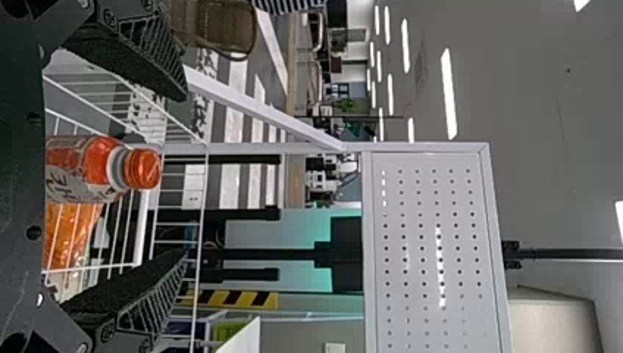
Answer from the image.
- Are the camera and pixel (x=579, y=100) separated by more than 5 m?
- no
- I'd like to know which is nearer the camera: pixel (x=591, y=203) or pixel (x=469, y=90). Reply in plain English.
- Between pixel (x=591, y=203) and pixel (x=469, y=90), the one that comes first in depth is pixel (x=591, y=203).
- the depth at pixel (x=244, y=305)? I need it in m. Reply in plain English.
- From where the picture was taken, pixel (x=244, y=305) is about 2.01 m away.
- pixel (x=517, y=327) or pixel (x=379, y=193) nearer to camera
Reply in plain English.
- Pixel (x=517, y=327) and pixel (x=379, y=193) differ in depth, and the closer of them is pixel (x=379, y=193).
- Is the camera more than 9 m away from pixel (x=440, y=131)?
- no
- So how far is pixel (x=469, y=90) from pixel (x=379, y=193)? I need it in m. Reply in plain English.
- The straight-line distance between pixel (x=469, y=90) and pixel (x=379, y=193) is 3.71 m.
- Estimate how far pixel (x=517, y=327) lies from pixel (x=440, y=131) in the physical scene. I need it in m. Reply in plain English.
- The real-world distance between pixel (x=440, y=131) and pixel (x=517, y=327) is approximately 3.14 m.
